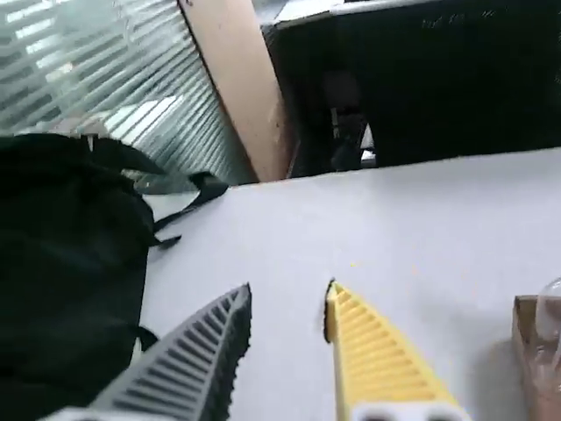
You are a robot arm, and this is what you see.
(1) Can you tell how far the spot at (264,405) is from the camera? Give it in cm.
Solution: That's 31.3 centimetres.
(2) depth from camera for the bag located at (61,263)
Give it in cm.
Solution: It's 39.9 centimetres away.
(3) Need to know if the spot at (112,122) is further from the camera than the spot at (266,381). Answer yes or no.
Solution: Yes.
(4) camera to the spot at (227,35) distance pls
Give it in cm.
Solution: Roughly 115.7 centimetres.
